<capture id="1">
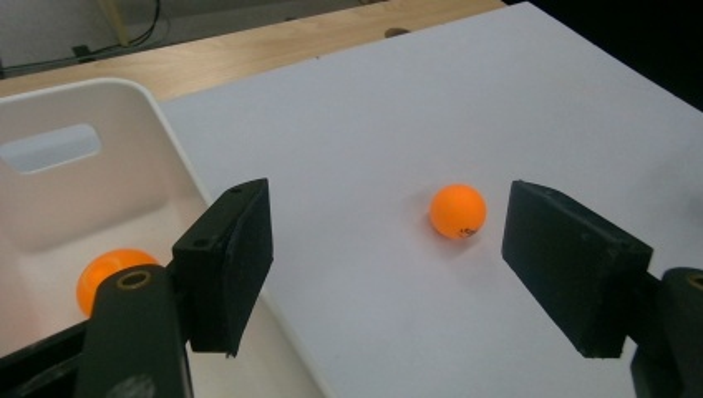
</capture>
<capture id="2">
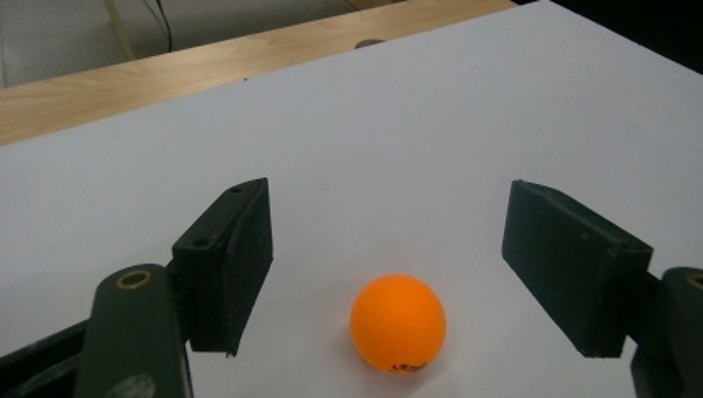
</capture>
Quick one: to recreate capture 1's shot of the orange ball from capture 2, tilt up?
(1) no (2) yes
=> 1
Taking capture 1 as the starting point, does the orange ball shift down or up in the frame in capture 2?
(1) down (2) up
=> 1
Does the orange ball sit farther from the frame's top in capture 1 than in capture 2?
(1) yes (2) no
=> 2
